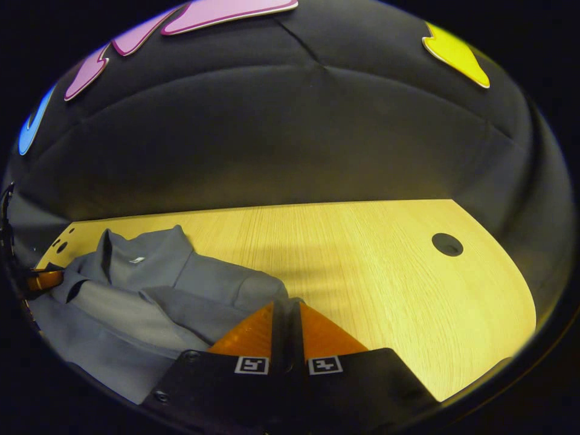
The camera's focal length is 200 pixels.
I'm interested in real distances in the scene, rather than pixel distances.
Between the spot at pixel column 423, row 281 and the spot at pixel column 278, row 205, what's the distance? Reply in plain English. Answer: approx 24.7 cm
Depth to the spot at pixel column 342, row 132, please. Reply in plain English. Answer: That's 21.1 cm.
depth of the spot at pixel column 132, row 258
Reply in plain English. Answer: I'd say 21.1 cm.
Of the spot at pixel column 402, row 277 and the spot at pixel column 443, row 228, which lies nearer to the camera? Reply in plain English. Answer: The closer one is the spot at pixel column 402, row 277.
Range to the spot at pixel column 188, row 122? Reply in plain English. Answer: Roughly 18.1 cm.
